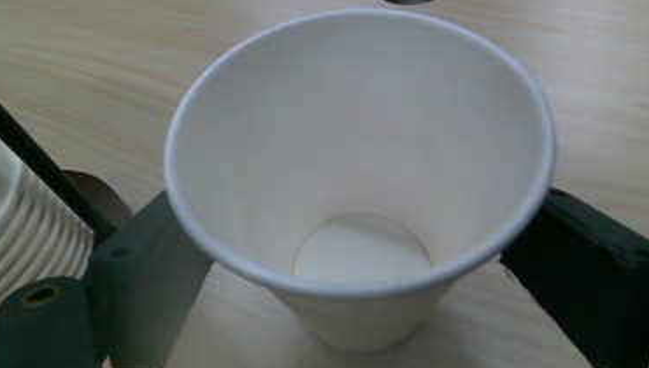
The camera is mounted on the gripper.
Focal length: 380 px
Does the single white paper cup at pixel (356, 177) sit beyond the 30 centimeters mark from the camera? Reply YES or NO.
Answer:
NO.
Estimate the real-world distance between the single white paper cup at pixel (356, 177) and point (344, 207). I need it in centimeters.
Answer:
Roughly 2.4 centimeters.
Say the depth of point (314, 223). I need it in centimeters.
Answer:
The depth is 14.7 centimeters.
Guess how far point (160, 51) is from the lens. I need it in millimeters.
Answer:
I'd estimate 257 millimeters.
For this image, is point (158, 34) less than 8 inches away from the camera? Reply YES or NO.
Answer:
NO.
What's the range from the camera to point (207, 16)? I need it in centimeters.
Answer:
It's roughly 27.8 centimeters from the lens.
